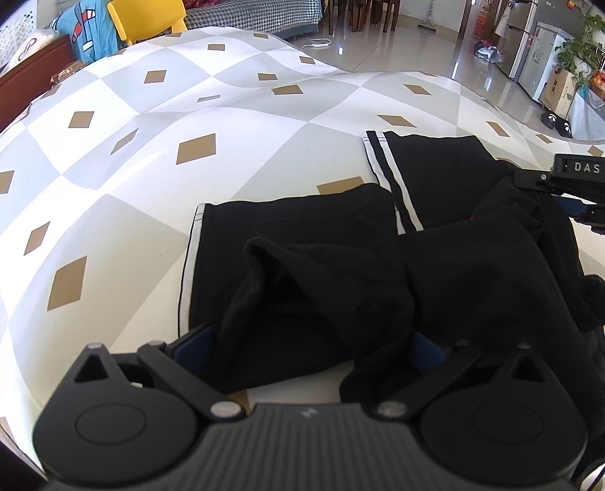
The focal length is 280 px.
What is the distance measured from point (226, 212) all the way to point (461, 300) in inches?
6.71

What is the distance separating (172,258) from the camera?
19.2cm

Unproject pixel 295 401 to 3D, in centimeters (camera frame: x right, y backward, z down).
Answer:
(-0.7, -14.1, 7.7)

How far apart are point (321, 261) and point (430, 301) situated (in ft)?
0.176

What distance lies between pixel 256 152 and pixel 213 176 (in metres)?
0.052

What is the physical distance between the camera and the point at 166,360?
78 millimetres

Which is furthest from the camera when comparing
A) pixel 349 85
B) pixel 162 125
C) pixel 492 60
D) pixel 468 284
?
pixel 492 60

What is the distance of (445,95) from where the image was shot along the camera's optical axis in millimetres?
445

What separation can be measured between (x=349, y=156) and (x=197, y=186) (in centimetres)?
14.8

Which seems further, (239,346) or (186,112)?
(186,112)

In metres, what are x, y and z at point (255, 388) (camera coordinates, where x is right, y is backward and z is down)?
(-0.029, -0.142, 0.071)

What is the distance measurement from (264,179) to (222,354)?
16.5 cm

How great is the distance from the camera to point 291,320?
13.6 centimetres

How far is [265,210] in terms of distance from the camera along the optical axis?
201 millimetres

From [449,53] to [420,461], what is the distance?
10.375 feet

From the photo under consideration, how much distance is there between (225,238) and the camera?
0.192 meters

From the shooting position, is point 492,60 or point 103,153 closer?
point 103,153

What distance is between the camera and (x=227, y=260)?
0.601 feet

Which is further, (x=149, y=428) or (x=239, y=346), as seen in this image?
(x=239, y=346)

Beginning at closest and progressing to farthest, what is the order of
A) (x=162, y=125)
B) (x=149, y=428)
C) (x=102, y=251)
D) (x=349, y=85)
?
(x=149, y=428) < (x=102, y=251) < (x=162, y=125) < (x=349, y=85)

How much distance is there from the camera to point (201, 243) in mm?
192

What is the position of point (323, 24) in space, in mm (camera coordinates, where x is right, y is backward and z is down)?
(115, -1648, -1870)

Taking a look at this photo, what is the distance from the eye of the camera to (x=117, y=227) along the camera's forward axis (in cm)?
20.8
